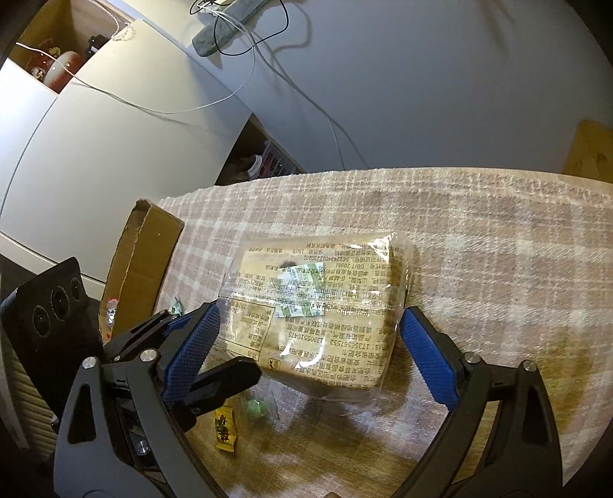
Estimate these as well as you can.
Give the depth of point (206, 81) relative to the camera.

514 millimeters

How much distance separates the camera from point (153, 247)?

290 millimeters

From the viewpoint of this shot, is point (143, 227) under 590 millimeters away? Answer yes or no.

yes

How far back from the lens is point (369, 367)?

93 millimeters

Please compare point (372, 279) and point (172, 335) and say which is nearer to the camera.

point (172, 335)

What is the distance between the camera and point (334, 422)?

118 millimeters

